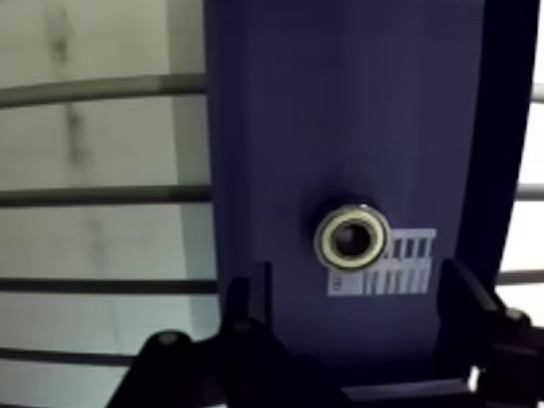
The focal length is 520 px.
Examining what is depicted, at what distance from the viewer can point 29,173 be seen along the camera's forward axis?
22.4 centimetres

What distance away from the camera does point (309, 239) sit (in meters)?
0.234

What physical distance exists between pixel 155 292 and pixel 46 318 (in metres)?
0.067

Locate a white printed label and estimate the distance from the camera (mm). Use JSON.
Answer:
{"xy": [412, 268], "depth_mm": 242}

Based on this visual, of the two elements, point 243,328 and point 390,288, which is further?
point 390,288

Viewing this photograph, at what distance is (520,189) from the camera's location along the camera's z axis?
0.238 meters

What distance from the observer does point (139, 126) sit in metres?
0.217

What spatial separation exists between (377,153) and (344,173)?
1.7cm

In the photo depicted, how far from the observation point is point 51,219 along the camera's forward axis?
0.235 meters

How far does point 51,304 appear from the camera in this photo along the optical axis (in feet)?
0.839

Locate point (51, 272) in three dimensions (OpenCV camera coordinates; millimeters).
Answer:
(-112, 34, 246)

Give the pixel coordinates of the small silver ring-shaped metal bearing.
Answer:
(350,235)

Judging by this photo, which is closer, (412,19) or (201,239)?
(412,19)

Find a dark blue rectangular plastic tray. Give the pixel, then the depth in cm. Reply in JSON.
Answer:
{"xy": [292, 115], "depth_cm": 21.1}

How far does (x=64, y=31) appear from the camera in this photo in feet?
0.650

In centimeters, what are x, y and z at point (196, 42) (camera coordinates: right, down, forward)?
(-3.1, -6.6, 20.3)

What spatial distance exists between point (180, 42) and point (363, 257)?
0.398 ft

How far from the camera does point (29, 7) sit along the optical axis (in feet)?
0.632

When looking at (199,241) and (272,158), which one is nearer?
(272,158)

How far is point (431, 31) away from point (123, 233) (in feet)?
0.540
